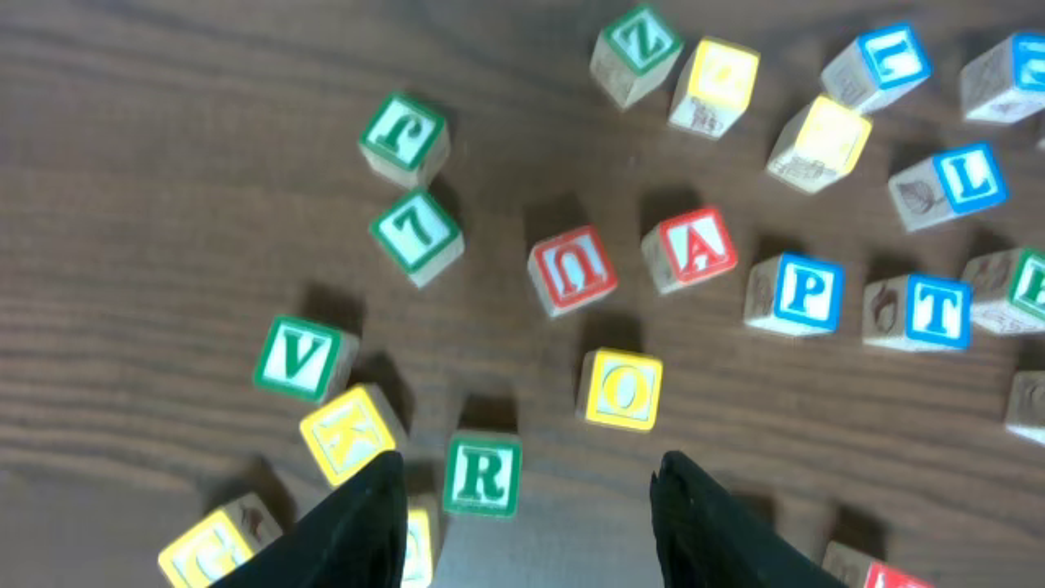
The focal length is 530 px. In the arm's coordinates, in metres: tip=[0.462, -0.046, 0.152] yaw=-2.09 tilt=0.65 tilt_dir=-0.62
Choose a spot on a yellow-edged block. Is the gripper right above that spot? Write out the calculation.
Yellow-edged block: pixel (618, 397)
Going straight down, the gripper lands at: (499, 432)
Error right in the picture ~ 0.049 m
Error up in the picture ~ 0.014 m
Picture right, in the arm's axes = (cos(yaw), sin(yaw)) = (cos(-2.09), sin(-2.09)) = (-0.496, -0.868)
Picture up, in the arm's axes = (-sin(yaw), cos(yaw)) = (0.868, -0.496)
Move = error right * picture right + error up * picture up = 0.049 * (-0.496, -0.868) + 0.014 * (0.868, -0.496) = (-0.012, -0.049) m
Target = tip + move = (0.462, -0.046) + (-0.012, -0.049) = (0.450, -0.095) m
Distance to move = sqrt((-0.012)**2 + (-0.049)**2) = 0.050 m
Lined up (within 0.02 m)? 0.050 >= 0.02, so no
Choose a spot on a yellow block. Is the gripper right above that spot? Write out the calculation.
Yellow block: pixel (836, 129)
Going straight down, the gripper lands at: (499, 432)
Error right in the picture ~ 0.156 m
Error up in the picture ~ 0.141 m
Picture right, in the arm's axes = (cos(yaw), sin(yaw)) = (cos(-2.09), sin(-2.09)) = (-0.496, -0.868)
Picture up, in the arm's axes = (-sin(yaw), cos(yaw)) = (0.868, -0.496)
Move = error right * picture right + error up * picture up = 0.156 * (-0.496, -0.868) + 0.141 * (0.868, -0.496) = (0.045, -0.205) m
Target = tip + move = (0.462, -0.046) + (0.045, -0.205) = (0.507, -0.251) m
Distance to move = sqrt(0.045**2 + (-0.205)**2) = 0.210 m
Lined up (within 0.02 m)? 0.210 >= 0.02, so no
